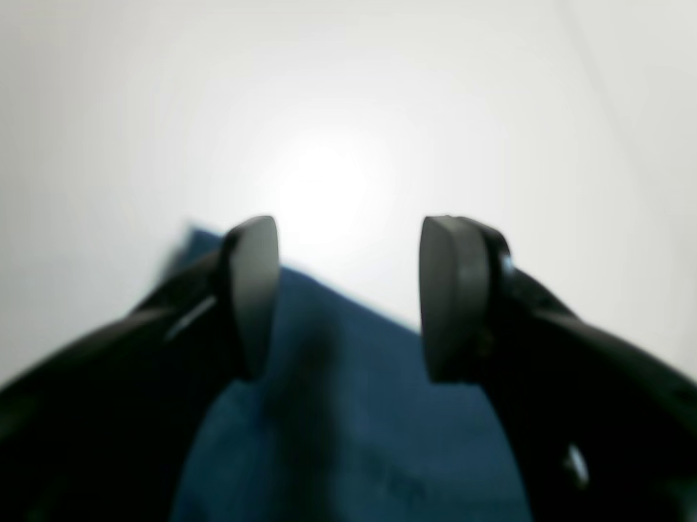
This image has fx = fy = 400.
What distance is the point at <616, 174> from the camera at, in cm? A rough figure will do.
26 centimetres from the camera.

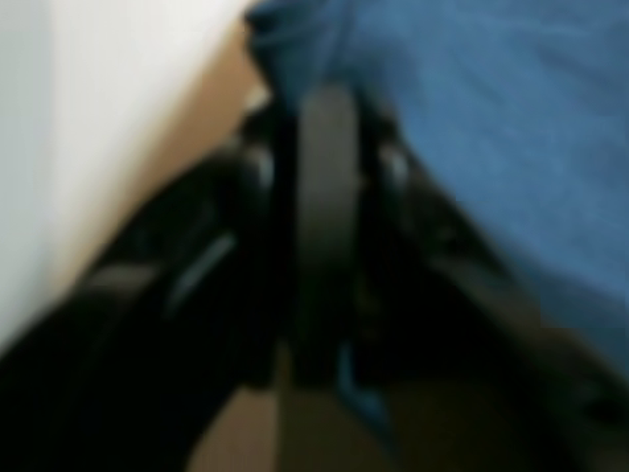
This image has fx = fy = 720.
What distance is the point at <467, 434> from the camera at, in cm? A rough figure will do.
8 centimetres from the camera.

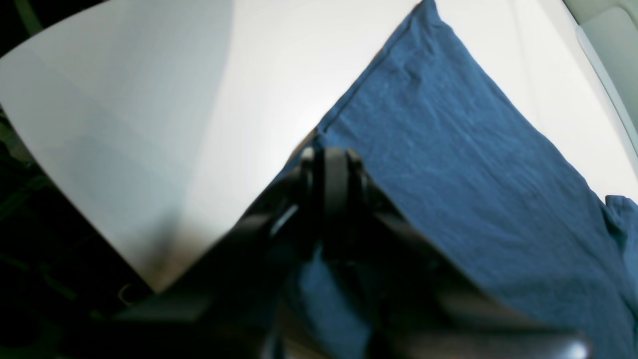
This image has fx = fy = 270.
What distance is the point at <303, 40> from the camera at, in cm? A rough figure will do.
25 centimetres from the camera.

